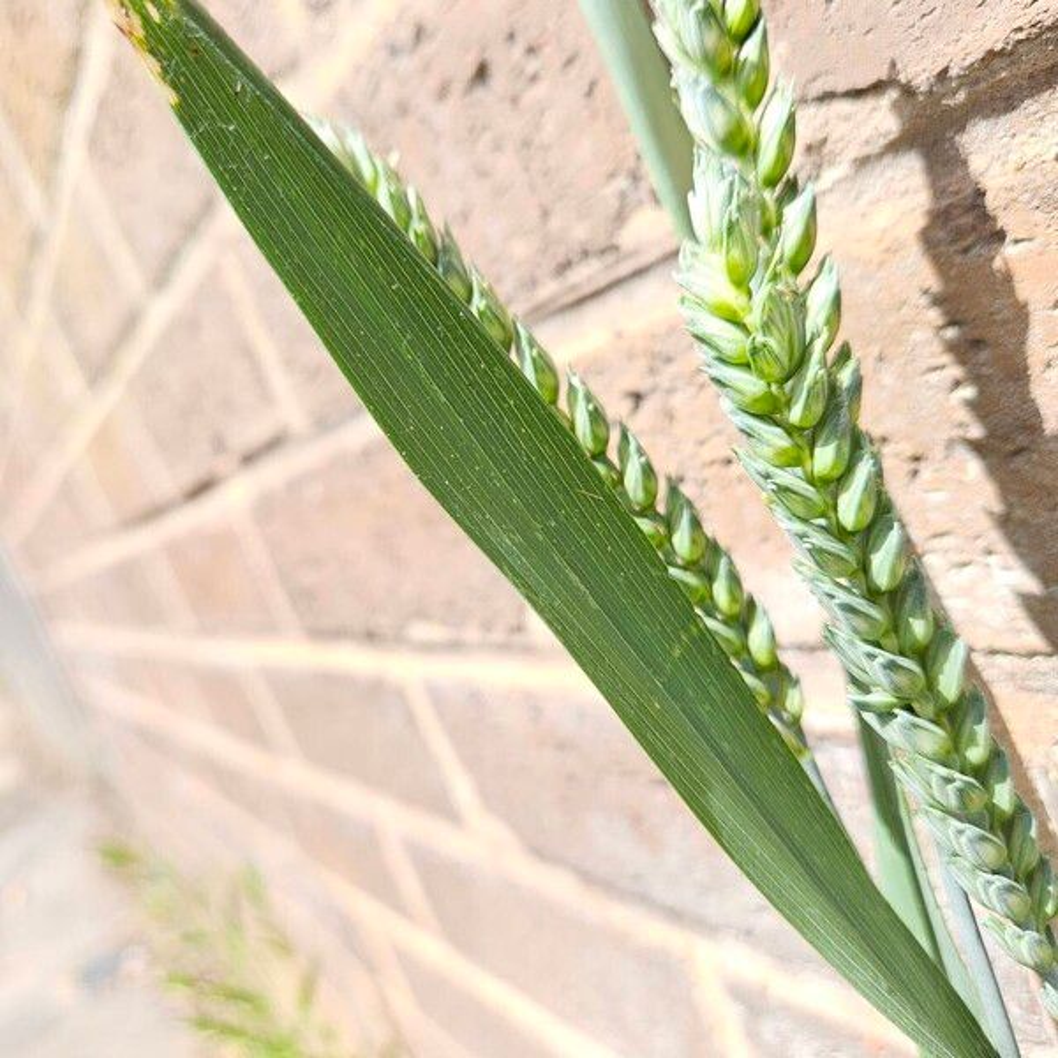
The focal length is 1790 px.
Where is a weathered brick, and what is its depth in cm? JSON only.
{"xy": [940, 381], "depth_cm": 21.8}
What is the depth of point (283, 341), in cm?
38.6
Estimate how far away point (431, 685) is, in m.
0.412
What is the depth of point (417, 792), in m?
0.458
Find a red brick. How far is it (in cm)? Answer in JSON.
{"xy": [616, 810], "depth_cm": 35.0}
